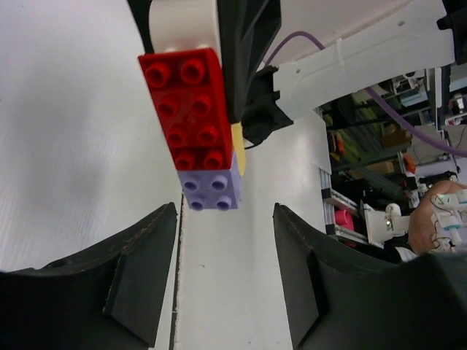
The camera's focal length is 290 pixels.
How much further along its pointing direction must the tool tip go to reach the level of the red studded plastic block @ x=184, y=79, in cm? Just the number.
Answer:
2.4
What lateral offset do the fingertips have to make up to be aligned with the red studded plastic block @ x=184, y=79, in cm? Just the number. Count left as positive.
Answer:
+1.5
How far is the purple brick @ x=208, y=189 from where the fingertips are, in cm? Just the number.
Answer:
1.8
